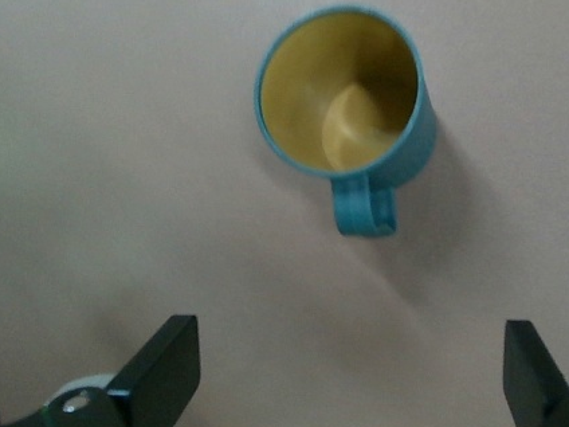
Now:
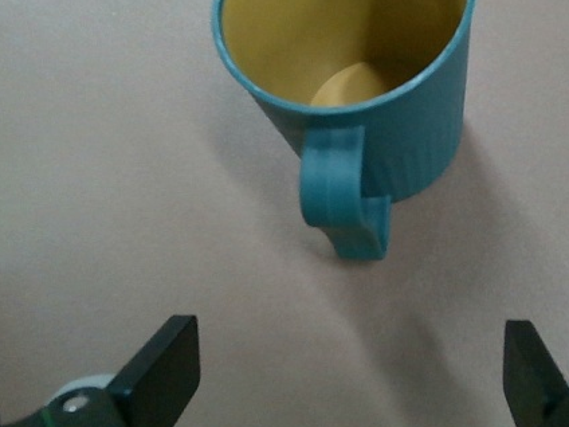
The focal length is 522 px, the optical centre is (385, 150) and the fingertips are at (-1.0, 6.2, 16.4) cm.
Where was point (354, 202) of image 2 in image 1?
[370, 223]
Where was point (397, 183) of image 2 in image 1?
[396, 181]
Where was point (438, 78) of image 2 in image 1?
[412, 134]
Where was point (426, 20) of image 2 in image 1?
[396, 59]
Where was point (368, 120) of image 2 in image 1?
[369, 172]
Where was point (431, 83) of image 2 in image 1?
[408, 140]
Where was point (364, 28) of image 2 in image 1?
[353, 67]
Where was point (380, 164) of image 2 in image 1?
[382, 179]
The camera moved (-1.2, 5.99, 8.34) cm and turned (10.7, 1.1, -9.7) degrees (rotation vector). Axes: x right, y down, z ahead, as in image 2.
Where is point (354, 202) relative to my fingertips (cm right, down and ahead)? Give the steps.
Same point in image 1: (370, 223)
Lens distortion: small
With the camera's turn undone = (370, 223) rotated by (-10.7, -1.1, 9.7) degrees = (338, 321)
Parallax in y = 321 − 202 = 119 px
Pixels from centre = 321 − 150 = 171 px
Depth = (focal length × move down − pixels from centre × move ahead) ÷ parallax = (522 × 5.99 − 171 × 8.34) ÷ 119 = (3126.78 − 1426.14) ÷ 119 = 1700.64 ÷ 119 = 14.3 cm
Right of the camera = (x − centre x) × depth ÷ focal length = (354 − 385) × 14.3 ÷ 522 = -0.8 cm
Down from the camera = (y − centre y) × depth ÷ focal length = (202 − 150) × 14.3 ÷ 522 = 1.4 cm
Offset = (right, down, depth) − fingertips = (-0.8, 1.4, 14.3) − (-1.0, 6.2, 16.4) = (0.2, -4.8, -2.1) cm
If I closed now, would that point be between the fingertips? no
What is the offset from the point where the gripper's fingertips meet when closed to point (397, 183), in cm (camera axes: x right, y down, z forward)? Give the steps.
Same point in image 1: (396, 181)
Lens distortion: small
With the camera's turn undone = (396, 181) rotated by (-10.7, -1.1, 9.7) degrees = (372, 281)
Parallax in y = 281 − 183 = 98 px
Pixels from centre = 281 − 150 = 131 px
Depth = (focal length × move down − pixels from centre × move ahead) ÷ parallax = (522 × 5.99 − 131 × 8.34) ÷ 98 = (3126.78 − 1092.54) ÷ 98 = 2034.24 ÷ 98 = 20.8 cm
Right of the camera = (x − centre x) × depth ÷ focal length = (397 − 385) × 20.8 ÷ 522 = 0.5 cm
Down from the camera = (y − centre y) × depth ÷ focal length = (183 − 150) × 20.8 ÷ 522 = 1.3 cm
Offset = (right, down, depth) − fingertips = (0.5, 1.3, 20.8) − (-1.0, 6.2, 16.4) = (1.5, -4.9, 4.4) cm
If I closed now, would that point be between the fingertips? no
